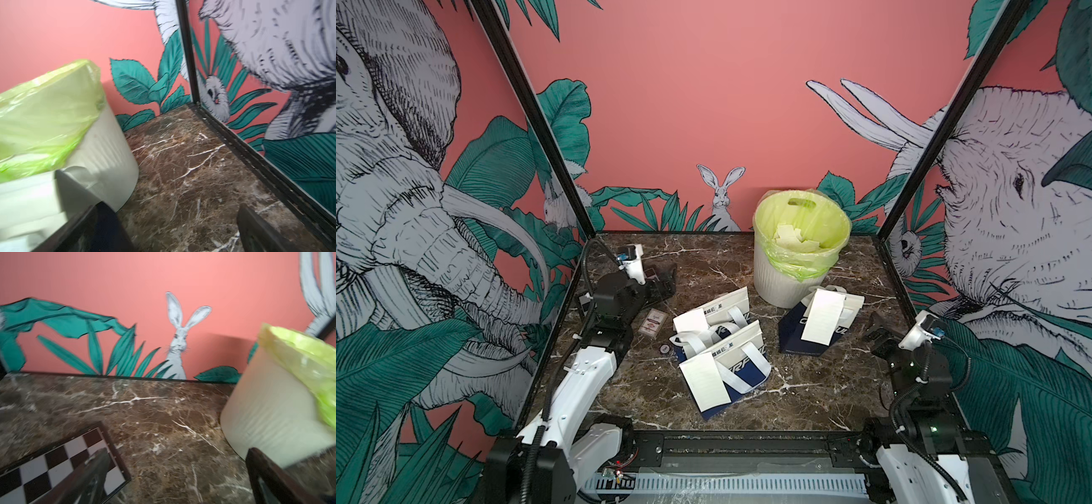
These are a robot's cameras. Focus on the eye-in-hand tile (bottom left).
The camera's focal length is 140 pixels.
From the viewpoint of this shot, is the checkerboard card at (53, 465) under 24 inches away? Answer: Yes.
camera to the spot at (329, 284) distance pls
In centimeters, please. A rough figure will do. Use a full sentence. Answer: The range from the camera to the spot at (329, 284) is 50 centimeters.
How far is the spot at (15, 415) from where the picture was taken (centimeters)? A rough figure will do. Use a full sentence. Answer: The spot at (15, 415) lies at roughly 34 centimeters from the camera.
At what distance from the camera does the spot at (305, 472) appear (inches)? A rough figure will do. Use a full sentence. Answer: In camera coordinates, the spot at (305, 472) has a depth of 16 inches.
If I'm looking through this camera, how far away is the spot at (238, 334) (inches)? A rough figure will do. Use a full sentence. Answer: The spot at (238, 334) appears at a camera distance of 22 inches.
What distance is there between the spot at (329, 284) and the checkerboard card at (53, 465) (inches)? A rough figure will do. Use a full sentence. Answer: From the spot at (329, 284) to the checkerboard card at (53, 465) it is 39 inches.
